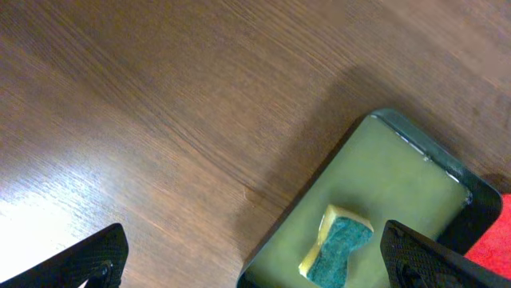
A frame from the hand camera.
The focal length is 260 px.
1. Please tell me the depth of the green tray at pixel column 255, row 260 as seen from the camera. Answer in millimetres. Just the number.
328
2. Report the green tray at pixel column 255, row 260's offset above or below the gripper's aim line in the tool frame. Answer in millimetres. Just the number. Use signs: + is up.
-204
